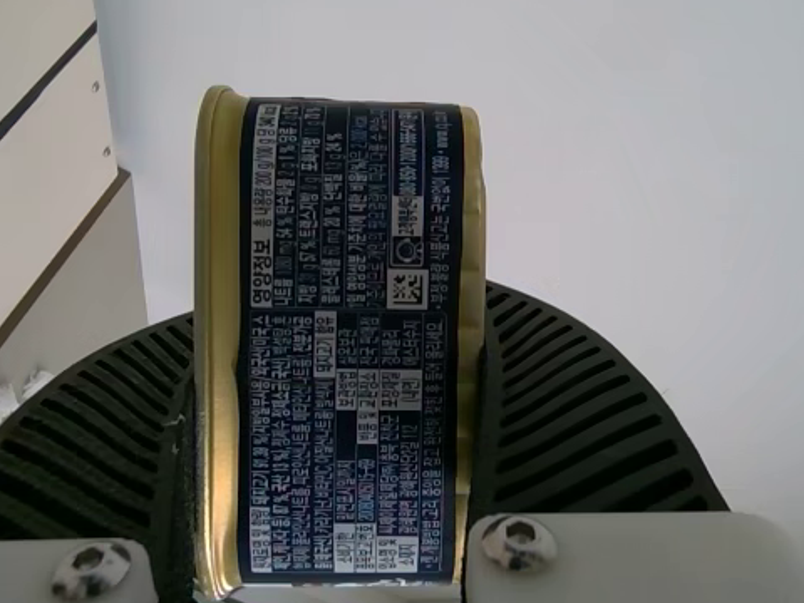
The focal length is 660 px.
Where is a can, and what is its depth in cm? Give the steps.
Pixel: (340, 210)
Edge pixels: (340, 101), (340, 583)
Span in pixels = 583 - 101 = 482 px
Real span ≈ 8.0 cm
Depth = focal length × real span / span in pixels = 660 × 8.0 / 482 = 11.0 cm
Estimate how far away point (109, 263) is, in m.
1.047
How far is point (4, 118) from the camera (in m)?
0.664
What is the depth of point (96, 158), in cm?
88.4
